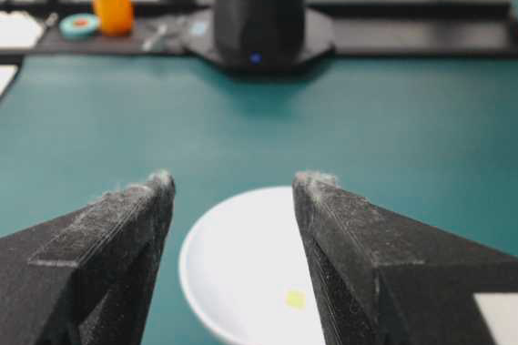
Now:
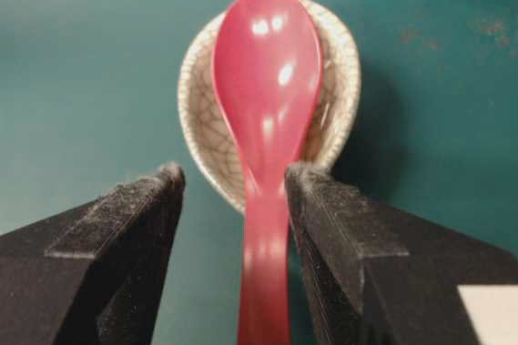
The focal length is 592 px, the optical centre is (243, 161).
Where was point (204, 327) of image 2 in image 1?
out of view
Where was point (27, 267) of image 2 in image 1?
on the gripper
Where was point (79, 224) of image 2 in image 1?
on the gripper
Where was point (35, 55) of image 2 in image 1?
out of view
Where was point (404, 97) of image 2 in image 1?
out of view
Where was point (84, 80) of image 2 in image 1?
out of view
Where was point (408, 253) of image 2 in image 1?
on the gripper
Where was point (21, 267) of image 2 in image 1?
on the gripper
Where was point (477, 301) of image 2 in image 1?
on the gripper
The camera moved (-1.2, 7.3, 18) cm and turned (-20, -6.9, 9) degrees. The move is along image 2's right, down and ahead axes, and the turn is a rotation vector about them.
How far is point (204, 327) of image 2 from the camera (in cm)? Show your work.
In image 1: out of view, so can't triangulate
Estimated depth ≈ 19.3 cm
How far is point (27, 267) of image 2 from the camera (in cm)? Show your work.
In image 1: it moves with the camera, so can't triangulate
Estimated depth ≈ 9.1 cm
